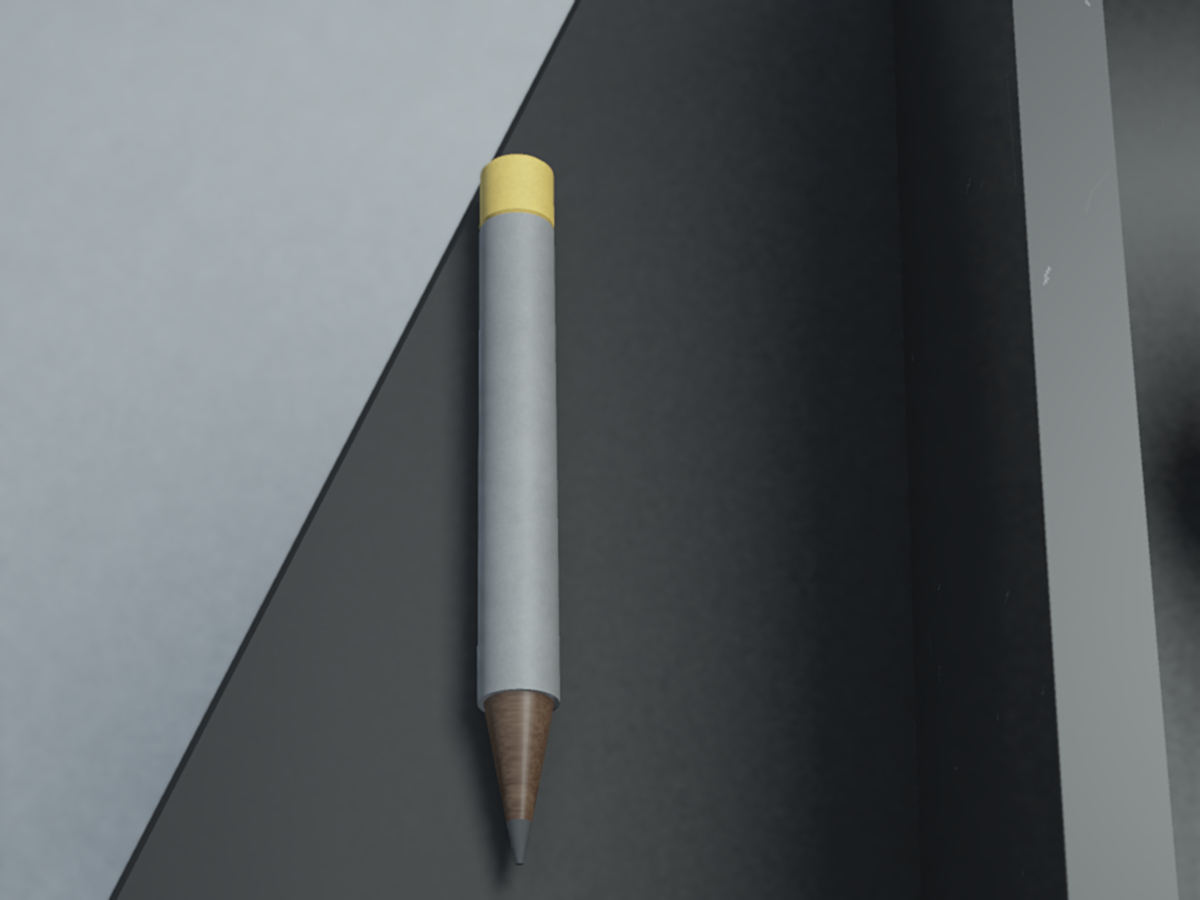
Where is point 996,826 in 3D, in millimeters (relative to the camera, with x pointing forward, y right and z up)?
(342, 59, -56)

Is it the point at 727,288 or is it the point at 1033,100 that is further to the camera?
the point at 727,288

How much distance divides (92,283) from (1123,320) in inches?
41.27

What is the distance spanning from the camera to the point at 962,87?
402 millimetres

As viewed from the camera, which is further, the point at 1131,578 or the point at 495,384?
the point at 495,384

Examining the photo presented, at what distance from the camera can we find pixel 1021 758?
32.5 centimetres

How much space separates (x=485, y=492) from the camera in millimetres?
435

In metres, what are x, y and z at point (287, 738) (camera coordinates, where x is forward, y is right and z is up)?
(0.424, -0.058, -0.053)

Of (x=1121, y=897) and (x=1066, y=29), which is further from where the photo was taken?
(x=1066, y=29)

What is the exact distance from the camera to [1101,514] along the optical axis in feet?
1.034

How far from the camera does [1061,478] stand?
1.042 ft

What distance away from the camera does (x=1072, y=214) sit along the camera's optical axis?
0.338m

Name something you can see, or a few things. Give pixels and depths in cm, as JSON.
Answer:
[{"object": "marker", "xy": [517, 480], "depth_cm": 43.3}]

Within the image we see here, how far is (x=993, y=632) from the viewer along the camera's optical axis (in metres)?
0.351

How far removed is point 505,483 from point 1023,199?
13.0 centimetres

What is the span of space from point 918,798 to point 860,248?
4.68 inches

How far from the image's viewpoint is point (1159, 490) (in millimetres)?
448

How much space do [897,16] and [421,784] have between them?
0.646ft
